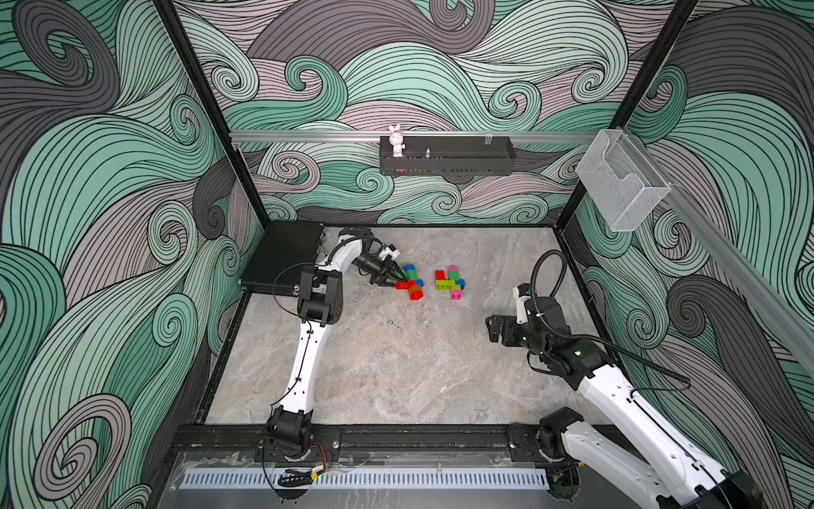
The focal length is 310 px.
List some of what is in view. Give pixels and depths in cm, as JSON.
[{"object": "black case", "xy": [286, 250], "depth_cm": 109.2}]
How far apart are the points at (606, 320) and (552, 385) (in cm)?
33.9
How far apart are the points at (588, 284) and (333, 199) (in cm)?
99.2
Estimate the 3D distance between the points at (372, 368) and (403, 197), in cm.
62.7
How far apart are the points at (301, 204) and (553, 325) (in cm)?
96.8
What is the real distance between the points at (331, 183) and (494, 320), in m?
0.76
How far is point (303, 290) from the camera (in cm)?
70.9
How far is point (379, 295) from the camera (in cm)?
102.9
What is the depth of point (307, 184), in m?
1.13
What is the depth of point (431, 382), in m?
0.85
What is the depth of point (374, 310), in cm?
99.2
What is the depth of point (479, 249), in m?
1.17
